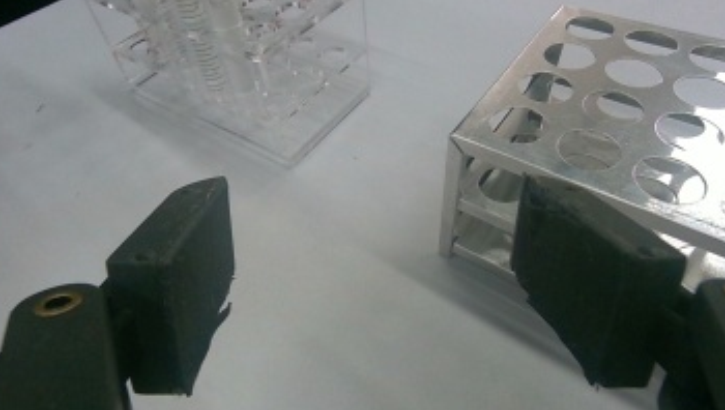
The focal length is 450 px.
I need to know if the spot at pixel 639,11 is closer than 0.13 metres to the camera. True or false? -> false
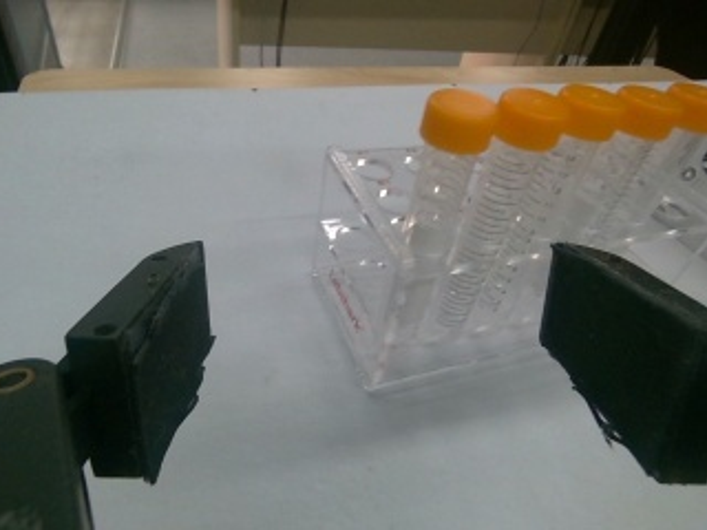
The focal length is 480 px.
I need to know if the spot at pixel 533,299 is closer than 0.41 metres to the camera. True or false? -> true
